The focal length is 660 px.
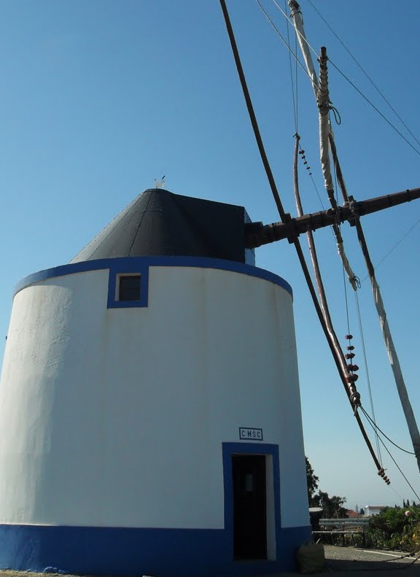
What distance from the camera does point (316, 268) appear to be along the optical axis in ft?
66.0

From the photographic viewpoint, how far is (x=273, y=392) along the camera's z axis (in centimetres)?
1513

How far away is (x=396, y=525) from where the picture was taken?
67.9 ft

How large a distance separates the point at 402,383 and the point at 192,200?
745 cm

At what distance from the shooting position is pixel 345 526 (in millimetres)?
23749

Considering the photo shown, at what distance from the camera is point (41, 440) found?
14361 millimetres

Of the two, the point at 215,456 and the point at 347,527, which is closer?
the point at 215,456

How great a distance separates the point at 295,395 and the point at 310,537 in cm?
323

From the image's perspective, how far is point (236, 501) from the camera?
1518 cm

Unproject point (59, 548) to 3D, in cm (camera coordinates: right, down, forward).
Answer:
(-298, 514, 1342)

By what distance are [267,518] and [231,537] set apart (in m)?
1.22

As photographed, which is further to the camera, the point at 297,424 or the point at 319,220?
the point at 319,220

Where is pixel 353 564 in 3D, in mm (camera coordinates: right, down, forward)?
(3444, 6613, 16114)

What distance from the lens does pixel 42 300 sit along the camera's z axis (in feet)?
51.0

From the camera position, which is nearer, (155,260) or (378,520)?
(155,260)

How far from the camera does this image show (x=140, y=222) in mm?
16684

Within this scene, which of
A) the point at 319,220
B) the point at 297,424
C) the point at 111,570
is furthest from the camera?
the point at 319,220

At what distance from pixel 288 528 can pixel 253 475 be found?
4.38 ft

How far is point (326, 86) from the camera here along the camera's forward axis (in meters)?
18.7

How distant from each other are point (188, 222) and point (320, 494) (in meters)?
18.6

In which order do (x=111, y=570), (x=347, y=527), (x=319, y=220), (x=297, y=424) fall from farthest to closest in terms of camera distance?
(x=347, y=527), (x=319, y=220), (x=297, y=424), (x=111, y=570)

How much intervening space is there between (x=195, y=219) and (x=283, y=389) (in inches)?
201

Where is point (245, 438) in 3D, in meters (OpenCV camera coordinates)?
(0.75, 3.17, 14.18)
